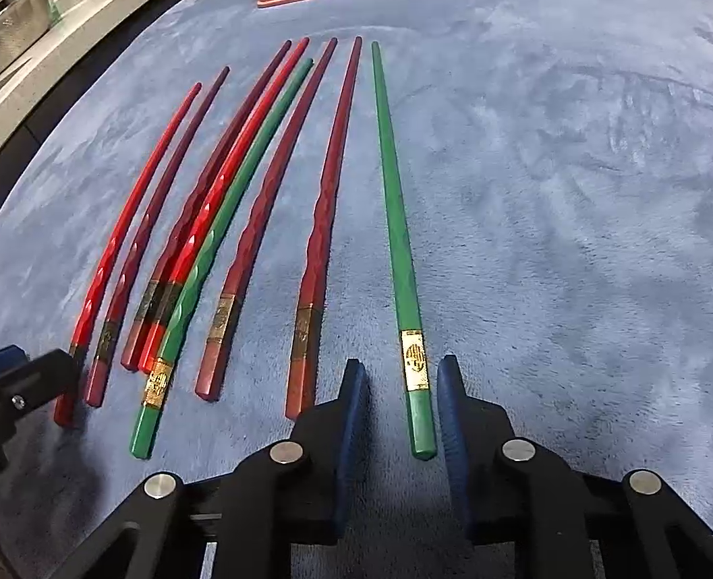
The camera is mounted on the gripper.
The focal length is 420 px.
Input: What's the distance between the surface at (553, 411) and the surface at (519, 399) in m?
Output: 0.01 metres
Input: what is distance of the surface at (276, 303) to the camera
Answer in m.
Output: 0.15 metres
Input: Find the distance between the surface at (553, 411) and the camera. Answer in m.
Output: 0.11 metres
Input: distance the surface at (640, 238) and the surface at (600, 200)
Answer in m.
Output: 0.02 metres
Input: How much extra distance from the camera does the surface at (640, 238) have compared with the surface at (664, 422) in m?
Output: 0.03 metres
